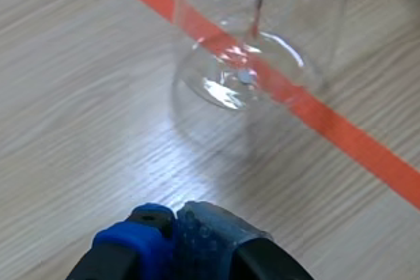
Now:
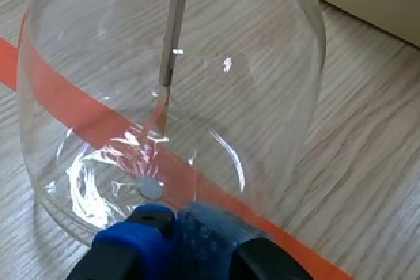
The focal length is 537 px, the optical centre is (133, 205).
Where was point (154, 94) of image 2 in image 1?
[250, 4]
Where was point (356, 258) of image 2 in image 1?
[372, 123]
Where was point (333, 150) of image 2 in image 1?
[372, 62]
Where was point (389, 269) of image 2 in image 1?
[393, 131]
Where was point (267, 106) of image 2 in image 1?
[313, 15]
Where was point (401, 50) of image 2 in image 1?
out of view
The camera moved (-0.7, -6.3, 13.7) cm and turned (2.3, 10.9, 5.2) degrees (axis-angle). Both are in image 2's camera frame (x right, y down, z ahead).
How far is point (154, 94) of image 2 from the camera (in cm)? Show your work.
In image 1: (250, 4)
Lens distortion: small
With the camera's turn undone = (250, 4) rotated by (-2.3, -10.9, -5.2) degrees = (128, 27)
Shift in y = 27 − 94 = -67 px
Pixels from centre = 27 − 205 = -178 px
Depth = (focal length × move down − pixels from centre × move ahead) / shift = (537 × (-6.3) − (-178) × 13.7) / (-67) = (-3383.1 − (-2438.6)) / (-67) = -944.5 / (-67) = 14.1 cm
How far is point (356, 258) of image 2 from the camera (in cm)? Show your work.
In image 1: (372, 123)
Lens distortion: small
With the camera's turn undone = (372, 123) rotated by (-2.3, -10.9, -5.2) degrees = (250, 134)
Shift in y = 134 − 258 = -124 px
Pixels from centre = 134 − 205 = -71 px
Depth = (focal length × move down − pixels from centre × move ahead) / shift = (537 × (-6.3) − (-71) × 13.7) / (-124) = (-3383.1 − (-972.7)) / (-124) = -2410.4 / (-124) = 19.4 cm
